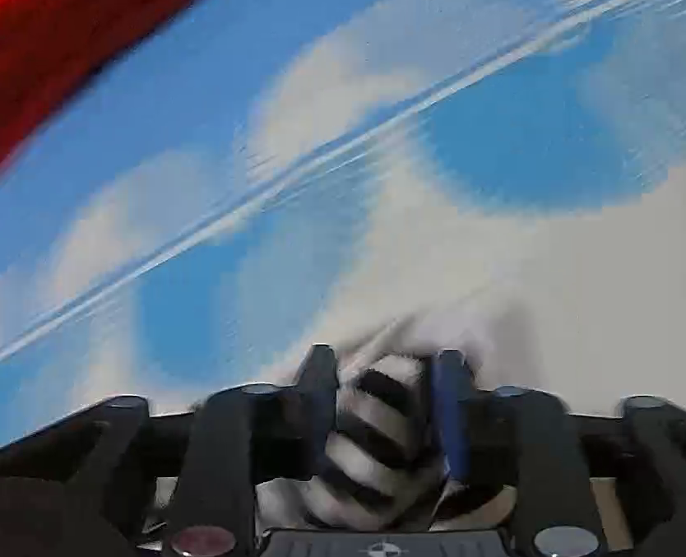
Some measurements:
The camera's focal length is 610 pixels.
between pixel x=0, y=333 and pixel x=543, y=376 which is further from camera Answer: Pixel x=0, y=333
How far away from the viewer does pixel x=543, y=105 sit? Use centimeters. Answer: 37.9 centimeters
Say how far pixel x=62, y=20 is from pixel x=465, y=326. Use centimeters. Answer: 73.2 centimeters
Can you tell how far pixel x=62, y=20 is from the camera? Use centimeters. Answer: 75.2 centimeters
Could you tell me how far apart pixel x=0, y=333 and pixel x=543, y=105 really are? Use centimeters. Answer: 64.6 centimeters
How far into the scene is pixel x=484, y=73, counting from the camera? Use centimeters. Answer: 42.5 centimeters
